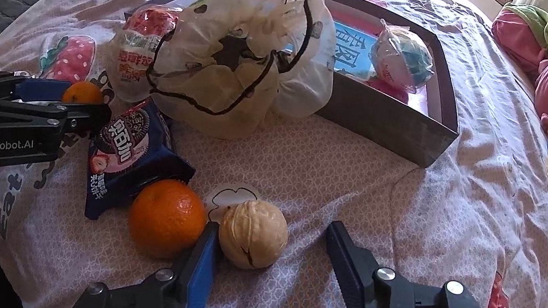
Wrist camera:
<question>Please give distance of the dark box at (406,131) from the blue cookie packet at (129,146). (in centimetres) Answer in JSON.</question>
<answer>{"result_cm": 16.4}</answer>
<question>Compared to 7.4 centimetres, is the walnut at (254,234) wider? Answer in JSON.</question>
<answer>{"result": false}</answer>
